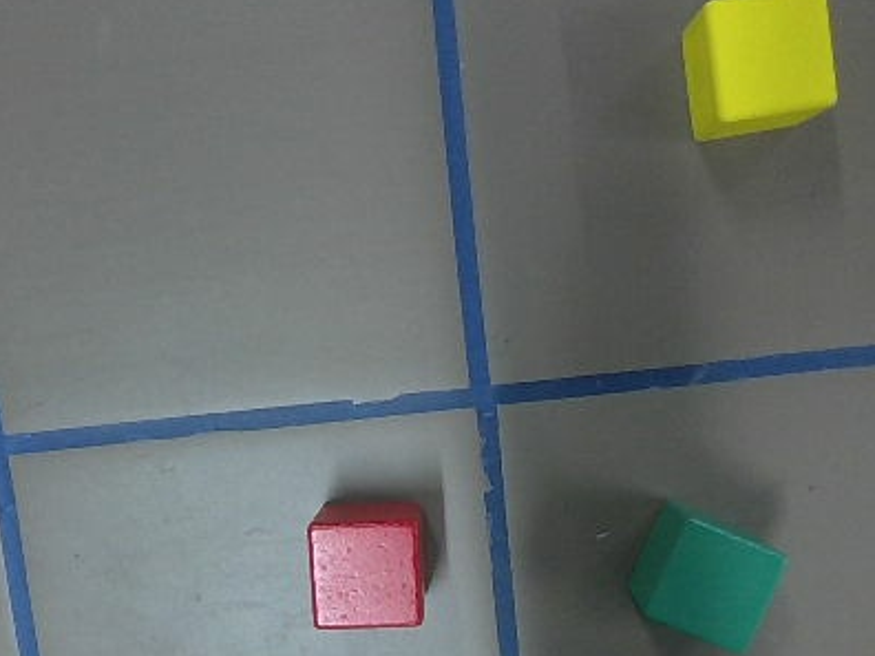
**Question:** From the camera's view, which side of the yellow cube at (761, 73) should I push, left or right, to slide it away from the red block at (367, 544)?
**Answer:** left

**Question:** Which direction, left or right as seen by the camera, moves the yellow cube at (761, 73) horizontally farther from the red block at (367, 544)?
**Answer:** right

